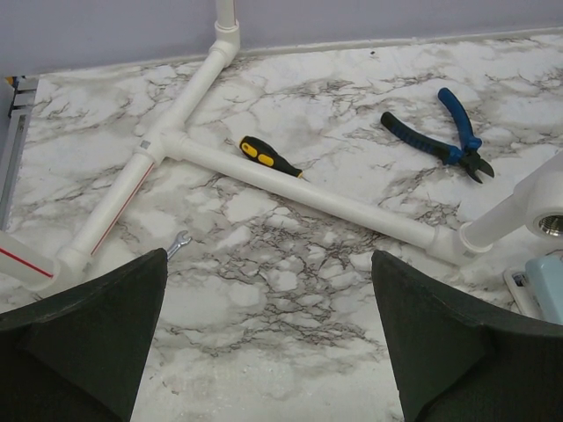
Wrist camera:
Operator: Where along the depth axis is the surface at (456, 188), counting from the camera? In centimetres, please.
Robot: 42 centimetres
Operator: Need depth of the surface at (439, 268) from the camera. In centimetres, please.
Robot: 37 centimetres
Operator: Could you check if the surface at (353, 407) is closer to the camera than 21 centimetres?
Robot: No
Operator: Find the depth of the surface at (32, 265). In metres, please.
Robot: 0.28 metres
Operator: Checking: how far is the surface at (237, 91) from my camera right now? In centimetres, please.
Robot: 48 centimetres
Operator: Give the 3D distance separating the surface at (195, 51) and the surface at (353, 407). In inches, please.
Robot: 20 inches
